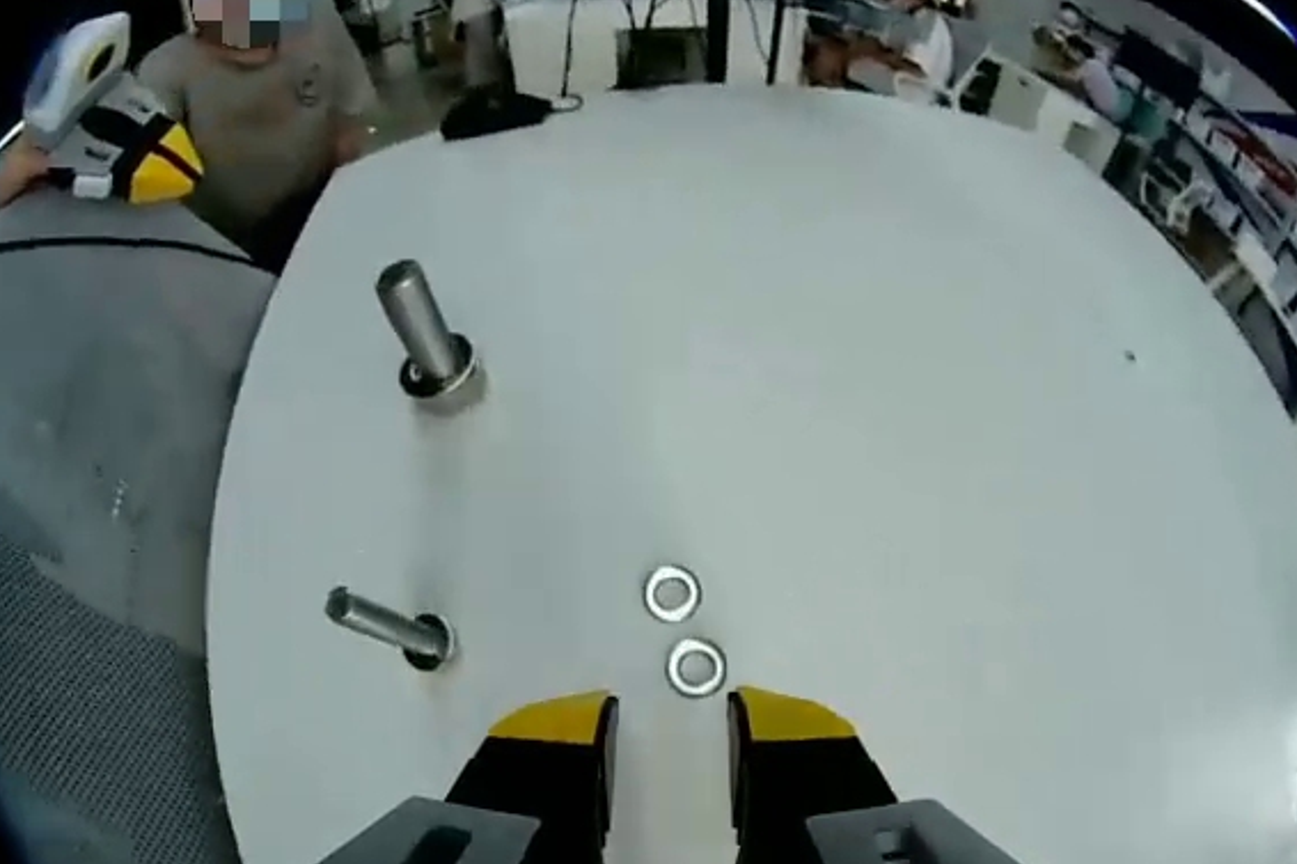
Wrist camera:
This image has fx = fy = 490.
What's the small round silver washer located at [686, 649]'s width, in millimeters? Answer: 19mm
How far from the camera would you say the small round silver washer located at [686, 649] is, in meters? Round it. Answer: 0.15m
